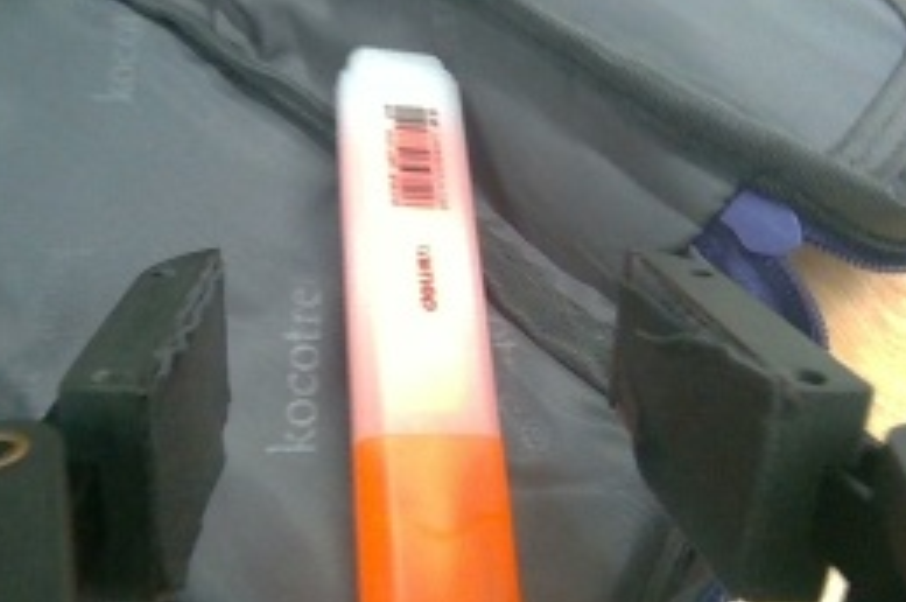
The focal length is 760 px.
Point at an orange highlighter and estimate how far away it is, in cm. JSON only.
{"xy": [418, 369], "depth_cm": 13.0}
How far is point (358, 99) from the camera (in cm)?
15.2
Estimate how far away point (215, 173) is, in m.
0.166
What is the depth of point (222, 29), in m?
0.181
